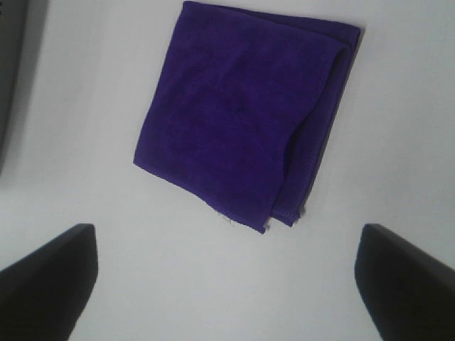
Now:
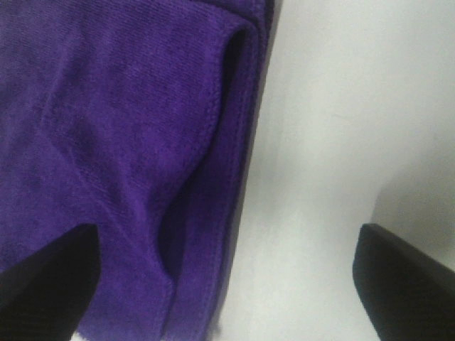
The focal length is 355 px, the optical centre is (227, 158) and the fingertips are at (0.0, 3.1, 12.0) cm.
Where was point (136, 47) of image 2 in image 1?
[281, 53]
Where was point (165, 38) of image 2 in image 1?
[299, 49]
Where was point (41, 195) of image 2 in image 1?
[203, 130]
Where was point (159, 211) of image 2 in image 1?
[284, 137]
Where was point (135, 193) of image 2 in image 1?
[271, 128]
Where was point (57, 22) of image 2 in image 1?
[233, 36]
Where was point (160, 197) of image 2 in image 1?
[287, 129]
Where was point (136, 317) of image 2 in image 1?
[258, 197]
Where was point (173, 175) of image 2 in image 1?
[295, 118]
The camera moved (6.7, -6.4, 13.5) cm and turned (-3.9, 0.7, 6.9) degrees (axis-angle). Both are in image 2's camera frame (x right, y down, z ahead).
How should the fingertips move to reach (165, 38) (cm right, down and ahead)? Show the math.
In image 1: (299, 49)
Lens distortion: small
Corrected for the turn = (299, 49) rotated by (3.9, -0.7, -6.9) degrees = (281, 14)
Shift in x = 281 - 165 = 116 px
Pixels from centre = 281 - 227 = 54 px
Depth = (focal length * move right - pixels from centre * move ahead) / shift = (355 * 6.7 - 54 * 13.5) / 116 = (2378.5 - 729) / 116 = 1649.5 / 116 = 14.2 cm
Right of the camera = (x - centre x) * depth / focal length = (165 - 227) * 14.2 / 355 = -2.5 cm
Down from the camera = (y - centre y) * depth / focal length = (38 - 158) * 14.2 / 355 = -4.8 cm
Offset = (right, down, depth) - fingertips = (-2.5, -4.8, 14.2) - (0.0, 3.1, 12.0) = (-2.5, -7.9, 2.2) cm
Is that point where the fingertips would close? no
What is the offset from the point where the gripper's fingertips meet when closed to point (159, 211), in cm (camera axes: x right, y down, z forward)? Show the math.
In image 1: (284, 137)
Lens distortion: small
Corrected for the turn = (284, 137) rotated by (3.9, -0.7, -6.9) degrees = (276, 106)
Shift in x = 276 - 159 = 117 px
Pixels from centre = 276 - 227 = 49 px
Depth = (focal length * move right - pixels from centre * move ahead) / shift = (355 * 6.7 - 49 * 13.5) / 117 = (2378.5 - 661.5) / 117 = 1717 / 117 = 14.7 cm
Right of the camera = (x - centre x) * depth / focal length = (159 - 227) * 14.7 / 355 = -2.8 cm
Down from the camera = (y - centre y) * depth / focal length = (211 - 158) * 14.7 / 355 = 2.2 cm
Offset = (right, down, depth) - fingertips = (-2.8, 2.2, 14.7) - (0.0, 3.1, 12.0) = (-2.8, -0.9, 2.7) cm
Is that point where the fingertips would close? no
